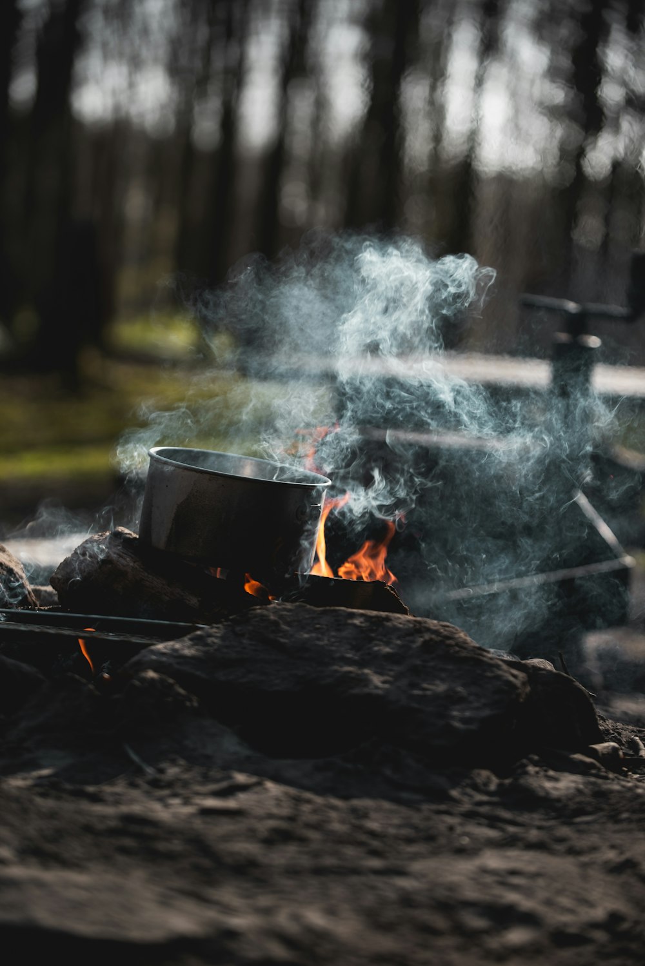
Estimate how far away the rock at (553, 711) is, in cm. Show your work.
Endpoints: (504, 660), (603, 741)
True size ≈ 32.9 cm
Size in pixels = sqrt((603 - 504)^2 + (741 - 660)^2) = 128 px
Focal length ≈ 890 px
Distance from the camera = focal length * true size / size in pixels = 890 * 32.9 / 128 = 228.8 cm
